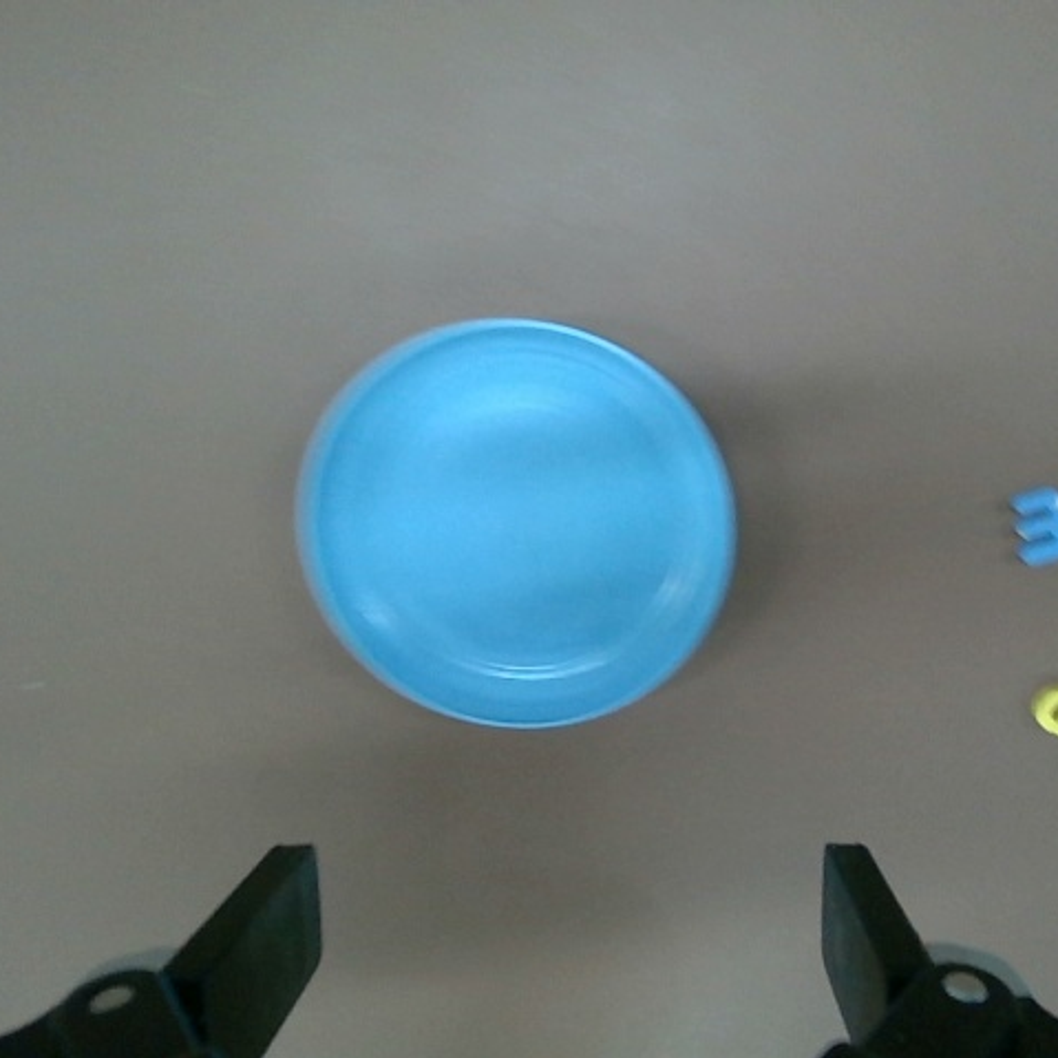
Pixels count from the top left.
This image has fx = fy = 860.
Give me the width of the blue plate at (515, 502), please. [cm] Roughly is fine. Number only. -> 20
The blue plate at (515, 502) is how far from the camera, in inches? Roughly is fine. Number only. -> 16
